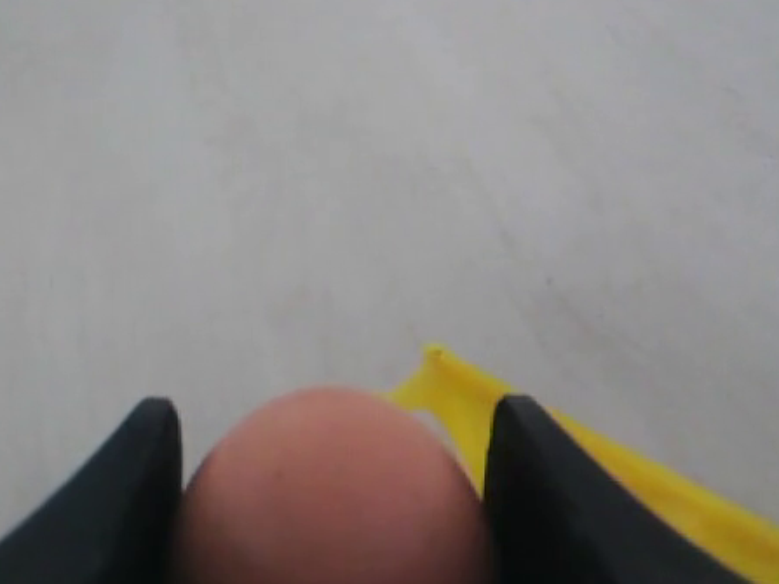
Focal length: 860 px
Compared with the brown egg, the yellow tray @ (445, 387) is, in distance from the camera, farther.
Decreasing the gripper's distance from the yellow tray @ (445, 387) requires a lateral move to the right.
